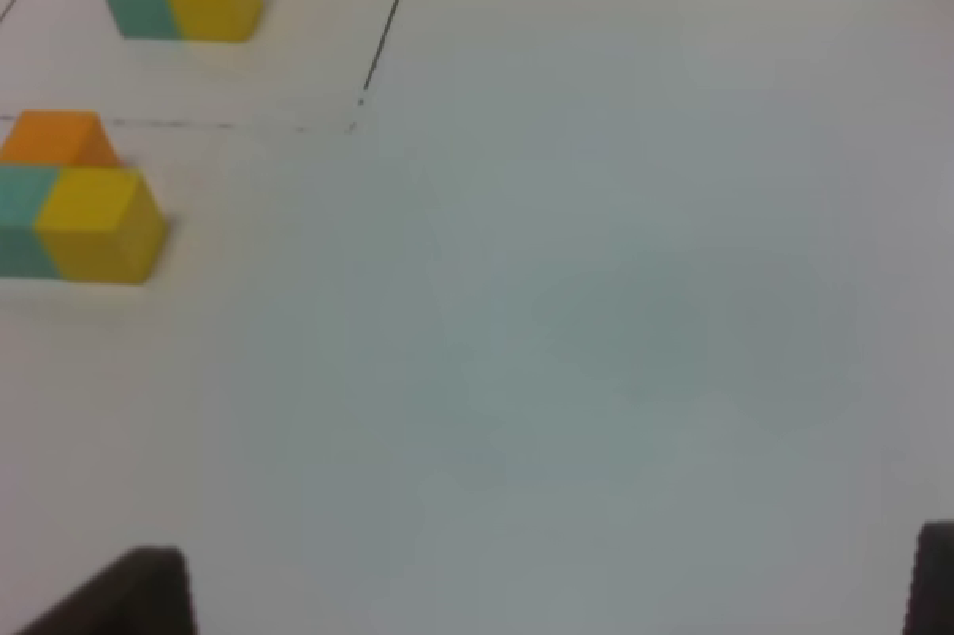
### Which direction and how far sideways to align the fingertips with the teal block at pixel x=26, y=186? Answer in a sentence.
Relative to the jaws, the side-to-side position of the teal block at pixel x=26, y=186 is 21.0 centimeters left.

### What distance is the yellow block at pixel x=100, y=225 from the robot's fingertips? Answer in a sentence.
The straight-line distance between the gripper tips and the yellow block at pixel x=100, y=225 is 34.0 centimeters.

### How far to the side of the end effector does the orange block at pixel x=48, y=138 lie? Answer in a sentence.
The lateral move that lines the hand up with the orange block at pixel x=48, y=138 is 21.1 centimeters left.

